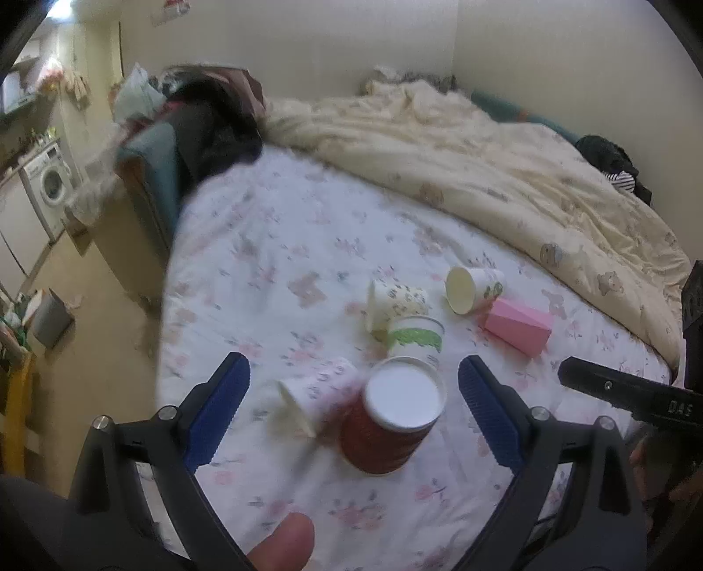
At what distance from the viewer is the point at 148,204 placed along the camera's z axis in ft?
1.267

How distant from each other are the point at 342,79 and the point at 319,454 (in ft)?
5.352

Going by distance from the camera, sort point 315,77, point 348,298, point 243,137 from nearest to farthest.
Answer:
1. point 348,298
2. point 243,137
3. point 315,77

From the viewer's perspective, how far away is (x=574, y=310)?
0.367 m

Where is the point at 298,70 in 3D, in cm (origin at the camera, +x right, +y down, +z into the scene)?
(-29.2, -113.7, 111.0)

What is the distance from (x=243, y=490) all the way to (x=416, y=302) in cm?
29.1

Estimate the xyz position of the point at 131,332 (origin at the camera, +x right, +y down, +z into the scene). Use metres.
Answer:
(-0.887, 0.201, 0.799)

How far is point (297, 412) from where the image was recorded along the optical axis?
22.7 centimetres

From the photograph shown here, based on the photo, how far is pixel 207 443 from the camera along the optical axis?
0.226 feet

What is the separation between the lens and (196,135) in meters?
0.561

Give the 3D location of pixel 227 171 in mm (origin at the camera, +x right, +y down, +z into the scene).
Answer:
(-339, -300, 633)

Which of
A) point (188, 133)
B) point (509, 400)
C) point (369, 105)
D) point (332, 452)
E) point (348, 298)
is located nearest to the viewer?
point (509, 400)

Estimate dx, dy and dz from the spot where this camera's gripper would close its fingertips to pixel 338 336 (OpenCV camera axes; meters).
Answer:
(-0.020, 0.036, 0.217)

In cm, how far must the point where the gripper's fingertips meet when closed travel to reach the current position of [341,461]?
18.2

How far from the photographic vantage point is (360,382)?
0.253 m

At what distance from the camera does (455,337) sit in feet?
1.151

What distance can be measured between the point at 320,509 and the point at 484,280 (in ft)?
1.150

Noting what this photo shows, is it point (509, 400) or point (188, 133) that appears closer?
point (509, 400)

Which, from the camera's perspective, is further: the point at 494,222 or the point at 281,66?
the point at 281,66

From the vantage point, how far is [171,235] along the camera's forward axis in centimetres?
46.1

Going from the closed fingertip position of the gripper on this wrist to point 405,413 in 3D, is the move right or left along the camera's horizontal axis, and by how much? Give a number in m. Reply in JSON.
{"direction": "right", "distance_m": 0.035}

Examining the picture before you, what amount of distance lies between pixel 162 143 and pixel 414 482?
0.684 metres

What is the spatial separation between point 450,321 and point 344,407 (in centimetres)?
21.0

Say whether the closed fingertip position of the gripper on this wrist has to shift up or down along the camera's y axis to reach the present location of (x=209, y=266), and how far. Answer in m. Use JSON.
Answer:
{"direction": "up", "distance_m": 0.060}

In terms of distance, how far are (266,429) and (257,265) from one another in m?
0.260

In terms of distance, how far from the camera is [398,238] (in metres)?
0.502

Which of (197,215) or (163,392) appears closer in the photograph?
(163,392)
